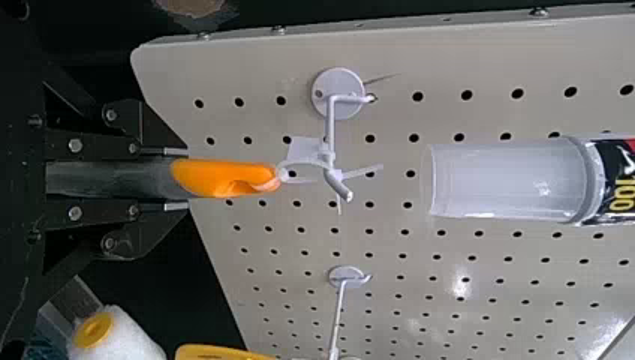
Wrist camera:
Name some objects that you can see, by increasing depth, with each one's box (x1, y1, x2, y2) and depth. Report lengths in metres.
- white metal hook: [323, 94, 376, 202]; 0.132 m
- white paint roller: [67, 306, 166, 360]; 0.235 m
- yellow plastic object: [73, 312, 114, 348]; 0.238 m
- white pegboard: [132, 4, 635, 360]; 0.303 m
- white metal hook: [328, 266, 371, 360]; 0.305 m

